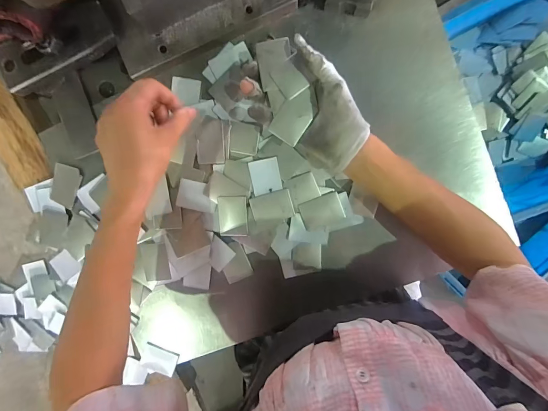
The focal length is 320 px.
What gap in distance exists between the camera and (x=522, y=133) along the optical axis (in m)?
0.554

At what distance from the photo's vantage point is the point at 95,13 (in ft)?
1.096

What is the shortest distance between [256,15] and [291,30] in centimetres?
4.3

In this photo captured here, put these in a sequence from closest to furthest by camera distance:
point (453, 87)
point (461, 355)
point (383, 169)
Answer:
point (461, 355), point (383, 169), point (453, 87)

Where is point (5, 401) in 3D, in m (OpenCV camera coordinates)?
(-0.434, 0.316, 0.512)

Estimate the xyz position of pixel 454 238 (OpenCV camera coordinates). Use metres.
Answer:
(0.174, 0.032, 0.307)

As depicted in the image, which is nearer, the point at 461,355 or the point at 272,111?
the point at 461,355

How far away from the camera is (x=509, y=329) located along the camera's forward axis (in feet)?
0.799

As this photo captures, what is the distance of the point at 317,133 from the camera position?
0.326m

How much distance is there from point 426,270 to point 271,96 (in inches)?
10.63

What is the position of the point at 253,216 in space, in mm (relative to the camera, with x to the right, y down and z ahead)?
(-24, 13, 380)

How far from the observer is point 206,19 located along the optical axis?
0.344m

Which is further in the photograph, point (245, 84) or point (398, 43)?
point (398, 43)

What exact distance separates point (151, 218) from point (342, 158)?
0.240m

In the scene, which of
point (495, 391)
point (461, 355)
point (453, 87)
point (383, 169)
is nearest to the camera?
point (495, 391)

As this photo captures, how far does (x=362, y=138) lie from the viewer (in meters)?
0.304

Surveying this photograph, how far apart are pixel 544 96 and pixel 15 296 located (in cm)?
89.8

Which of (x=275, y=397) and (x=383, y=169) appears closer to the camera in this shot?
(x=275, y=397)

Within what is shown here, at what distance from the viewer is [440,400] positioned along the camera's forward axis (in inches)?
8.28

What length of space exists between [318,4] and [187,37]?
0.150m

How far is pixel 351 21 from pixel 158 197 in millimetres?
302

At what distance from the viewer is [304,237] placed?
0.385 meters

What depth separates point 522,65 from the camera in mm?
529
